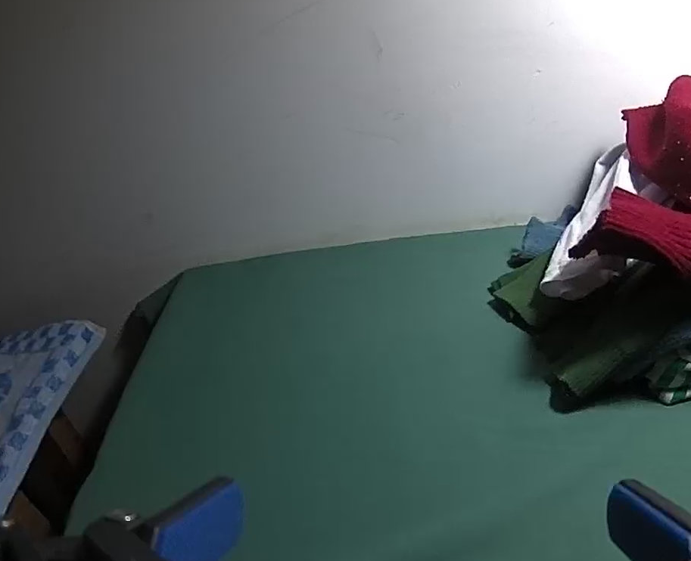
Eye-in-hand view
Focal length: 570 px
(1) Is the surface at (546,197) nearer the camera than the surface at (482,469), or is it the reverse?
Solution: Pretty sure it's the surface at (482,469).
(2) Please give distance of the surface at (42,54) from the surface at (562,359). Measure in centimetres.
Solution: Roughly 65.4 centimetres in a straight line.
(3) Quick one: depth of the surface at (562,359) (centimetres)?
Solution: Around 42.7 centimetres.
(4) Work out how far the surface at (42,54) is from the camera's viewpoint. Measure in centimetres.
Solution: That's 57.1 centimetres.
(5) Who is nearer to the camera, the surface at (593,309) or the surface at (412,119)?
Solution: The surface at (593,309) is in front.
(6) At what distance from the camera does the surface at (409,128) appear (centimetres)?
Solution: Looks like 63.7 centimetres.
(7) dist the surface at (546,197) to the surface at (409,128) (centimetres)?
Solution: Roughly 19.5 centimetres.
